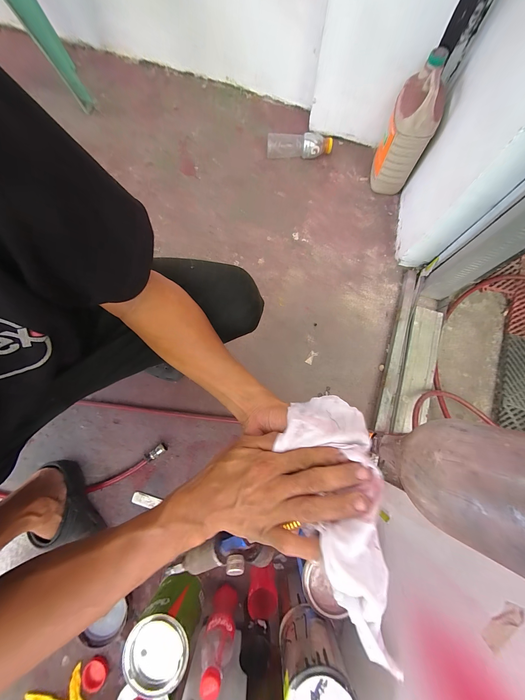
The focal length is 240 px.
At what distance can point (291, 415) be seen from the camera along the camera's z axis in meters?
0.28

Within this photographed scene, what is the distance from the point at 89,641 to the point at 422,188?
1383 millimetres

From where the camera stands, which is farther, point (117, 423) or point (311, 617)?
point (117, 423)

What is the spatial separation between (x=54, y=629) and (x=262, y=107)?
1419mm

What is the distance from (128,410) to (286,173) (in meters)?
0.91

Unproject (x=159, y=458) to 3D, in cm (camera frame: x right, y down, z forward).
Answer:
(-25.8, 27.2, 60.0)

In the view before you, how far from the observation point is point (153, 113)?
0.92 metres

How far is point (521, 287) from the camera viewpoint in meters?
0.72

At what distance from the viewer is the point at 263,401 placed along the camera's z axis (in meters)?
0.31

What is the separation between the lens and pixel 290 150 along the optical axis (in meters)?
0.81

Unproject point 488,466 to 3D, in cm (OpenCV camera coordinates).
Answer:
(15.1, 7.7, 15.9)

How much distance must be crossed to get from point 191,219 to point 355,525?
2.879 feet

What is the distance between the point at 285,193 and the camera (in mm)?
804

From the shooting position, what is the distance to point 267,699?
42.3cm

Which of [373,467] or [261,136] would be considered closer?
[373,467]

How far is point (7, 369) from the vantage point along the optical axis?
0.21m

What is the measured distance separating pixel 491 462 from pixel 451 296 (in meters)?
0.71

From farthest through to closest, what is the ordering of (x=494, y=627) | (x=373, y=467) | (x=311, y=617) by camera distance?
(x=311, y=617), (x=494, y=627), (x=373, y=467)

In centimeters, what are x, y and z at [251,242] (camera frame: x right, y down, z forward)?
(-3.6, -34.0, 75.8)

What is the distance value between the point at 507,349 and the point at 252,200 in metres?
0.90

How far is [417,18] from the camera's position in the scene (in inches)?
23.46

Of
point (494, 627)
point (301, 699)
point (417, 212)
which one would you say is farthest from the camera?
point (417, 212)

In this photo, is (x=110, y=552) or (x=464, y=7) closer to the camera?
(x=110, y=552)
